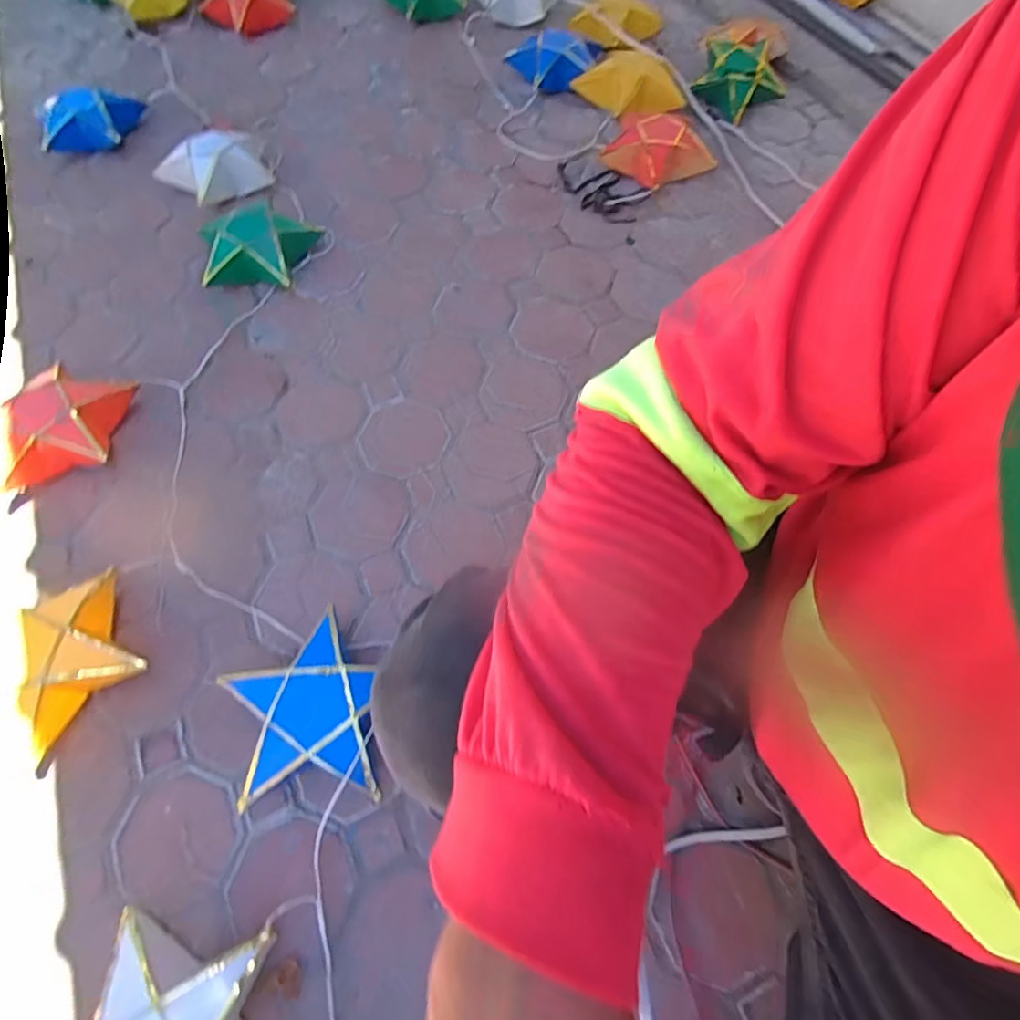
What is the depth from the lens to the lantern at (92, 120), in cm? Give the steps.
Edges: (39, 115), (144, 115)
Physical size parallel to the image plane ≈ 24.3 cm
Size in pixels = 144 − 39 = 105 px
Focal length ≈ 530 px
Depth = focal length × physical size ÷ size in pixels = 530 × 24.3 ÷ 105 = 122.7 cm
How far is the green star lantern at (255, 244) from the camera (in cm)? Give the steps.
Edges: (201, 233), (324, 233)
Physical size parallel to the image plane ≈ 24.3 cm
Size in pixels = 324 − 201 = 123 px
Depth = focal length × physical size ÷ size in pixels = 530 × 24.3 ÷ 123 = 104.7 cm
